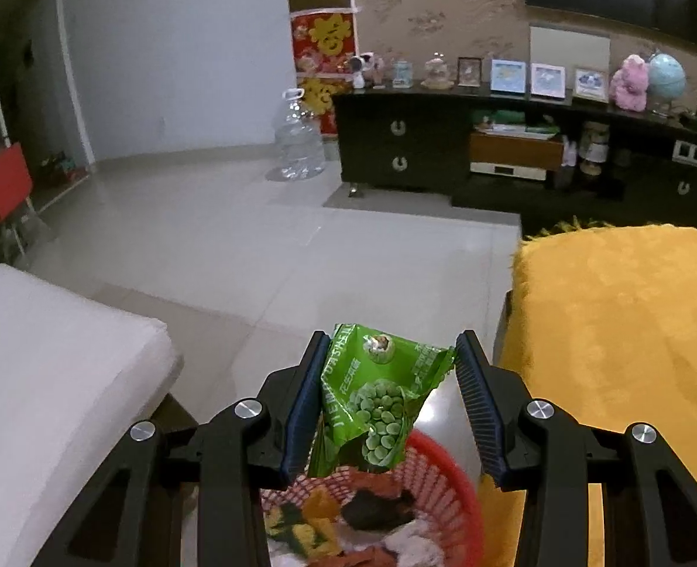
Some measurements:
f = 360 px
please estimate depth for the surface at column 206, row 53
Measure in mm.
1699 millimeters
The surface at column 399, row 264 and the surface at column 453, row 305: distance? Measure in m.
0.236 meters
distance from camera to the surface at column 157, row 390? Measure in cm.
38.7 centimeters
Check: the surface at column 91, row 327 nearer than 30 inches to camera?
Yes
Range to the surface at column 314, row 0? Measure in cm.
131.7 centimeters
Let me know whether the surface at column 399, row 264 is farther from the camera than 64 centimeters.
Yes
